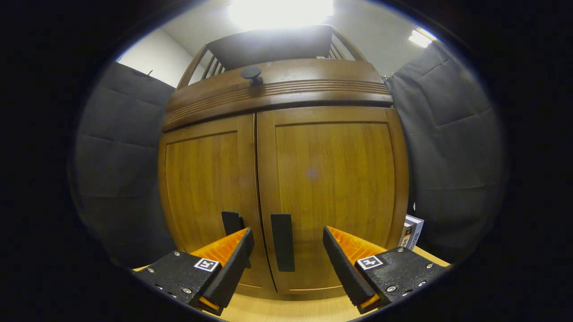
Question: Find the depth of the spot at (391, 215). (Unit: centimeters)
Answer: 20.2 centimeters

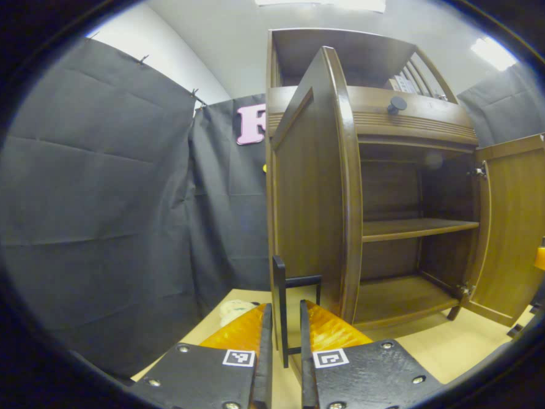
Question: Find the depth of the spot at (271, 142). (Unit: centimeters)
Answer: 40.4 centimeters

